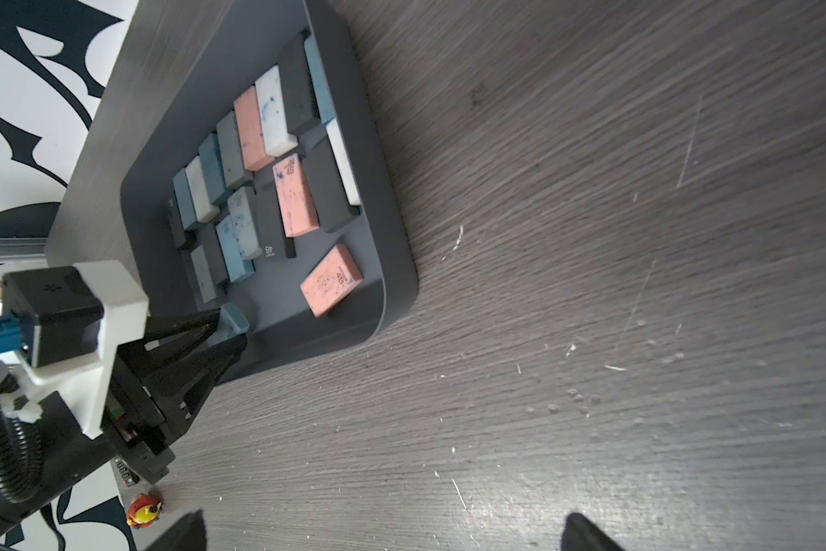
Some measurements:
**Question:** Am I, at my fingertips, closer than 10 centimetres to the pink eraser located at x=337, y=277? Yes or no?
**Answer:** no

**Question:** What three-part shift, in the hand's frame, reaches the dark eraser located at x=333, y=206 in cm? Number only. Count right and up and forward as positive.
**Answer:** (-3.8, 4.5, 16.9)

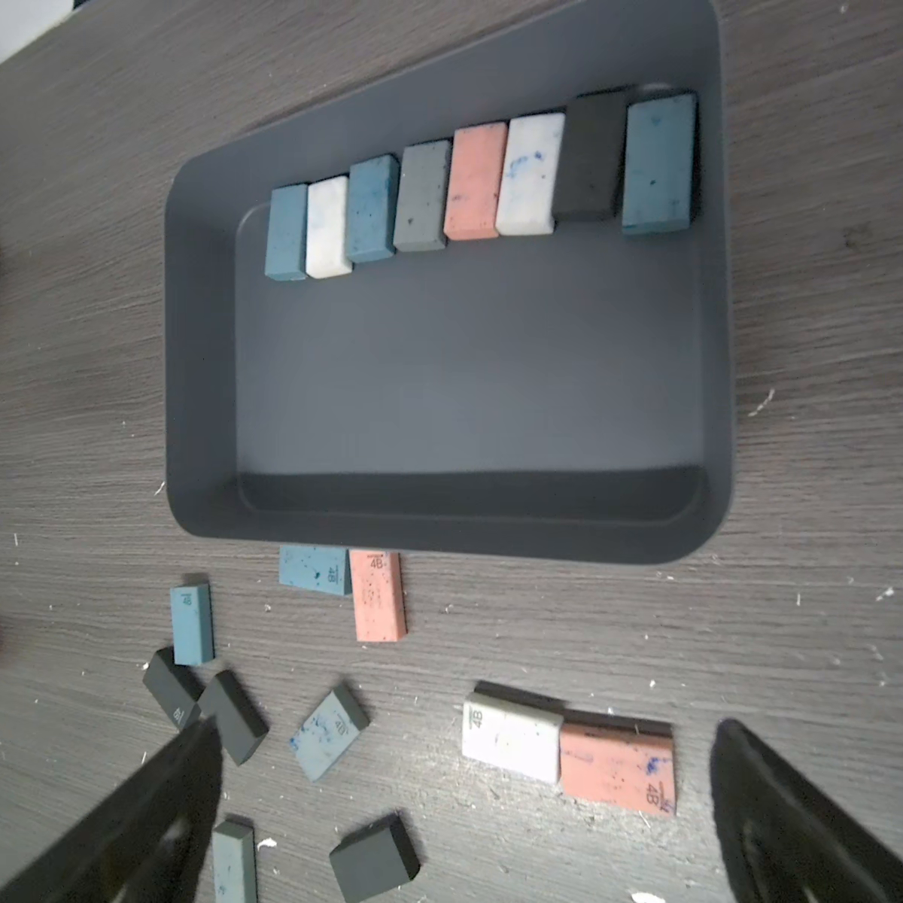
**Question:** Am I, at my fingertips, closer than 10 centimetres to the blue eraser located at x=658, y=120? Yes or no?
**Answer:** no

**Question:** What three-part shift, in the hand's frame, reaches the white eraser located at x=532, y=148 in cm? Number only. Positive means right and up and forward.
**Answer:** (2.1, 10.0, 18.6)

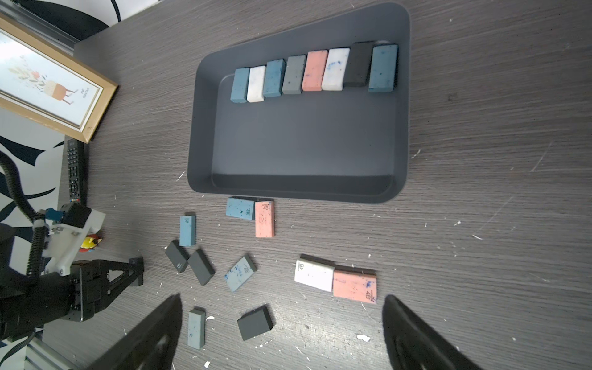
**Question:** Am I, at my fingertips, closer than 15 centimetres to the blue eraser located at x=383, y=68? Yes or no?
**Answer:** no

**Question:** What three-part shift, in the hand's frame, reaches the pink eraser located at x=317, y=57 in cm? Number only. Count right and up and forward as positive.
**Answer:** (3.5, 10.6, 23.5)

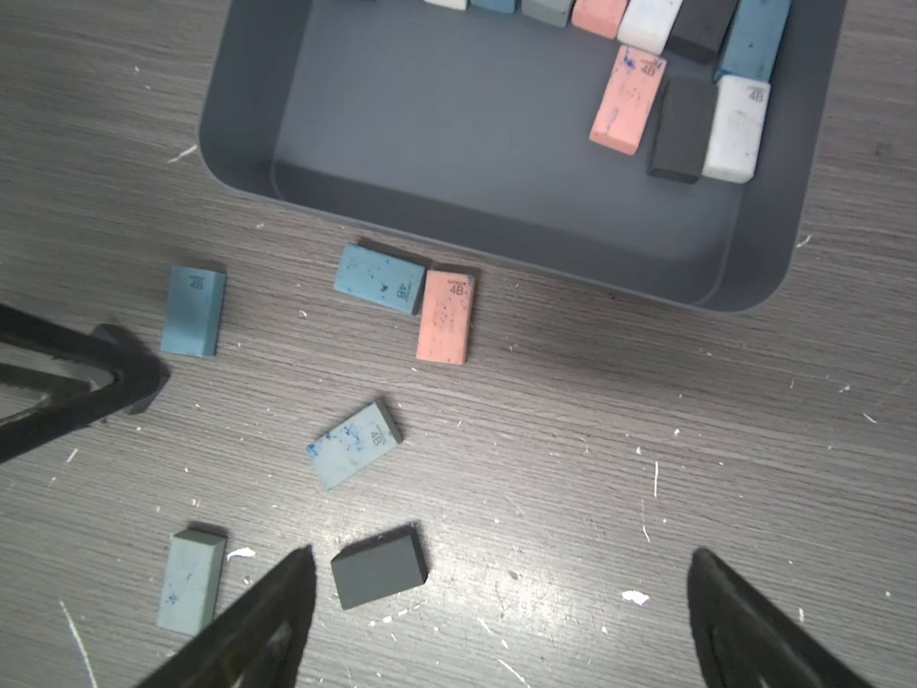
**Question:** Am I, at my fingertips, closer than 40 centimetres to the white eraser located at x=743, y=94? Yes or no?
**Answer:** yes

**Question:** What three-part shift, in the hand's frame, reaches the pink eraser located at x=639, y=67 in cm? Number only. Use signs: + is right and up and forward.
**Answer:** (6.3, 11.8, 16.9)

